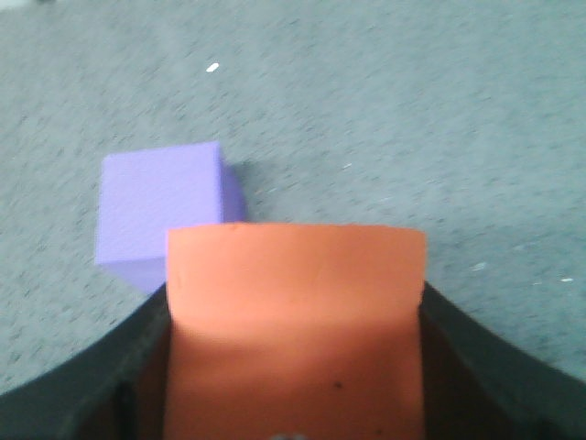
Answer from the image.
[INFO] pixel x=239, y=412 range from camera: 87mm
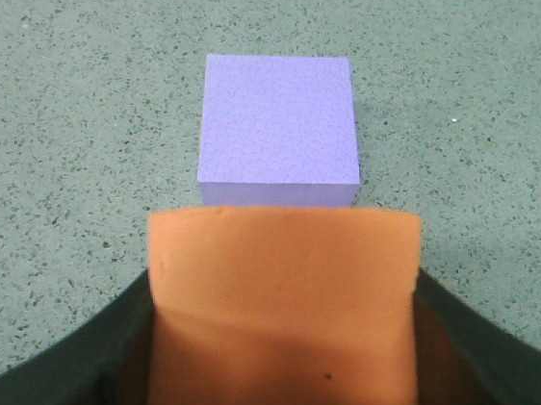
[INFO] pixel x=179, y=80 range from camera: 267mm
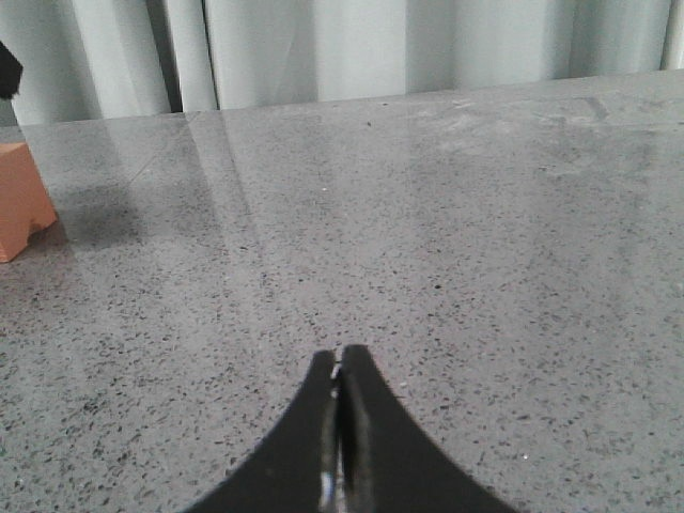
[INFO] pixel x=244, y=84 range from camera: 636mm
